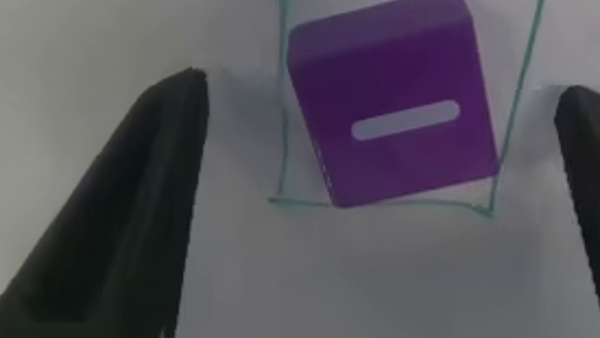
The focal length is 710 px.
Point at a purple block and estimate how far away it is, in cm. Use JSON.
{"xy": [382, 59], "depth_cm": 10.9}
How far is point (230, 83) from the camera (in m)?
0.130
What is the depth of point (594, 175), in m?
0.110
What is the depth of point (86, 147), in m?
0.137
